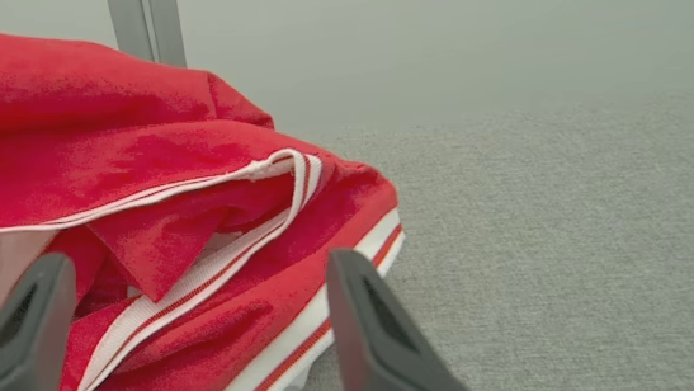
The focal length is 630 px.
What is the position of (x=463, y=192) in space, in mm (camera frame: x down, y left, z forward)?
(-1, -62, 376)

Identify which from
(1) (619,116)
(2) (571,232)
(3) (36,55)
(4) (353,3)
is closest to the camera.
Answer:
(3) (36,55)

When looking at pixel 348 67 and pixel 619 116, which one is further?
pixel 348 67

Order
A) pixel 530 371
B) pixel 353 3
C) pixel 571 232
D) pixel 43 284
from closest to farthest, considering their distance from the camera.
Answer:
pixel 43 284
pixel 530 371
pixel 571 232
pixel 353 3

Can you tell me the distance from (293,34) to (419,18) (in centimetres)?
13.5

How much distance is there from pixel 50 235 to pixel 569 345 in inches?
8.20

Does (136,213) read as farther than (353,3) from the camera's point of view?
No

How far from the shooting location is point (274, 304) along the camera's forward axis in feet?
0.70

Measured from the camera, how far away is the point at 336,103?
76.7 cm

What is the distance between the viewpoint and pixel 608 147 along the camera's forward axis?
1.392 ft

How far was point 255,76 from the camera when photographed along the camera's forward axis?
736 mm

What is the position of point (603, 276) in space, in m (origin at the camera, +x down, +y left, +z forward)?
(0.036, -0.110, 0.315)

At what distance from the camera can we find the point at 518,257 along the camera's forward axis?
32.6 centimetres

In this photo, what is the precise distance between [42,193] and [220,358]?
8.8 cm

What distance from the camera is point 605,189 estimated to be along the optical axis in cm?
37.9

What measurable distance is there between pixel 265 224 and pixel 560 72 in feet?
2.07

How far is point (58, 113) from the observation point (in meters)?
0.21

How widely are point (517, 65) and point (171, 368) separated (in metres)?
0.64

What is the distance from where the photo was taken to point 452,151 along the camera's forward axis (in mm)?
422

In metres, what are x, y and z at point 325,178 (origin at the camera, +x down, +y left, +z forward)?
(-0.006, 0.008, 0.228)

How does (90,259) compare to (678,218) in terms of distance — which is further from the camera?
(678,218)

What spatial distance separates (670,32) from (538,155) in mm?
449

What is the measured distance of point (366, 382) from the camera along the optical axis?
0.09m
